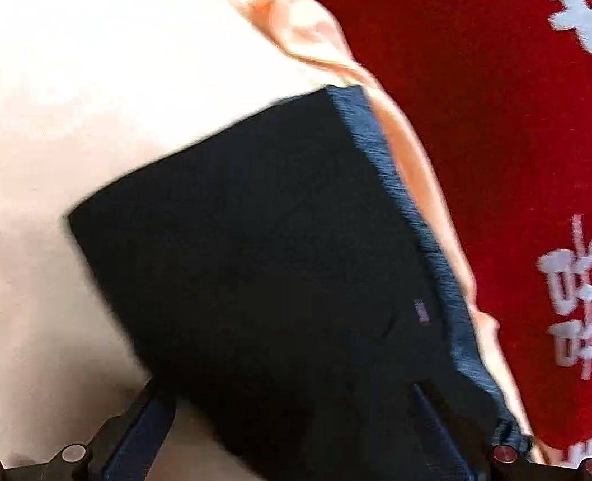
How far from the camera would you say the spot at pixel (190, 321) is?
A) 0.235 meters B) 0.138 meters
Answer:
B
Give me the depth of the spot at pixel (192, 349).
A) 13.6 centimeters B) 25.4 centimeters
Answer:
A
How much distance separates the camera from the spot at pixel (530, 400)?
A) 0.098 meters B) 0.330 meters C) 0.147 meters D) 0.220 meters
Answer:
B
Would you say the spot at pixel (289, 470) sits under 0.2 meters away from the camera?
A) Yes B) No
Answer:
A
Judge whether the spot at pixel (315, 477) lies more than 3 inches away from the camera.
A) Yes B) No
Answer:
A
